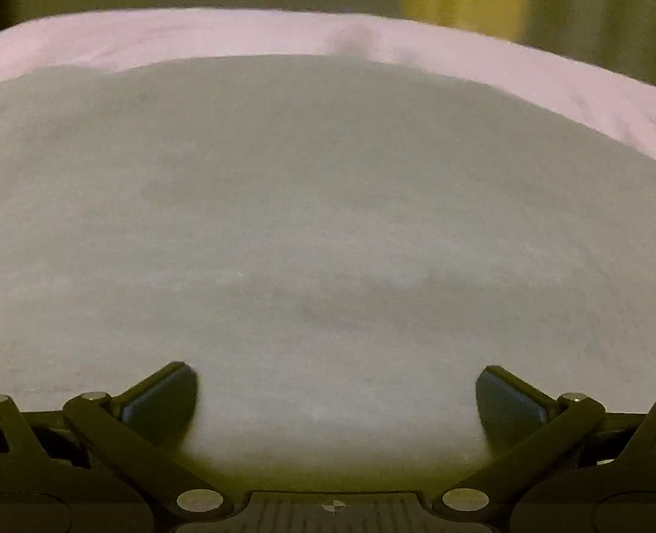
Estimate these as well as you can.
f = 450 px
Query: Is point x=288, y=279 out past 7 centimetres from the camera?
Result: yes
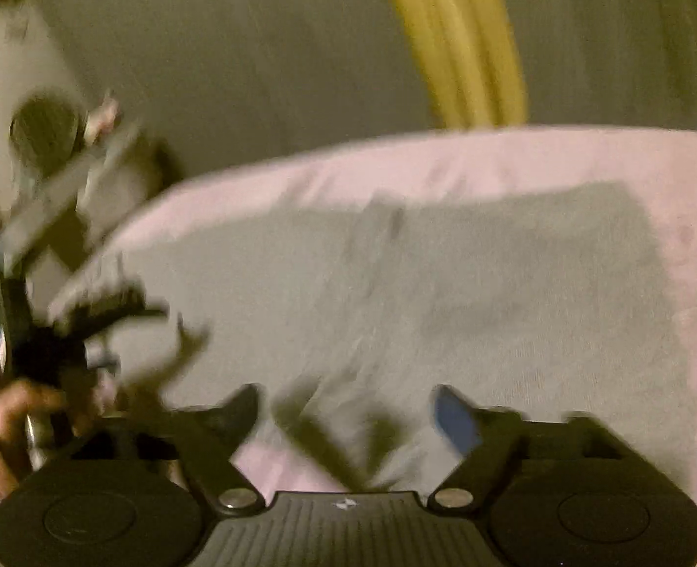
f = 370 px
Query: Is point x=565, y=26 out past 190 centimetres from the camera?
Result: no
